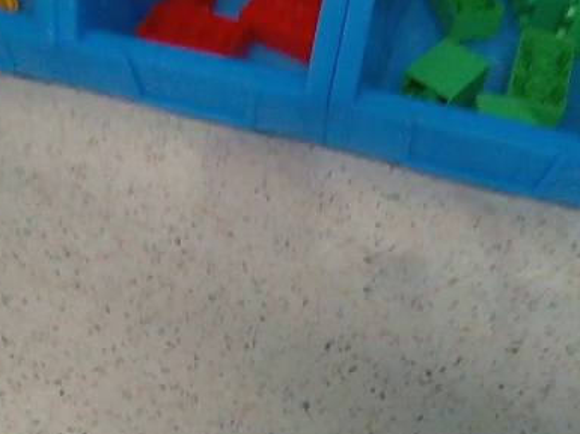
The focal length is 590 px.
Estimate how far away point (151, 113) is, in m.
0.365
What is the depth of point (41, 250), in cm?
31.5
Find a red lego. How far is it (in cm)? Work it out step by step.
Location: (187, 26)
Edge pixels: (147, 17), (248, 39)
Size in pixels = √((248 - 147)² + (39 - 17)²) = 103 px
Real size ≈ 6.7 cm
Distance from the camera = focal length · real size / size in pixels = 590 · 6.7 / 103 = 38.4 cm
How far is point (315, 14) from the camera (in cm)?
37.1
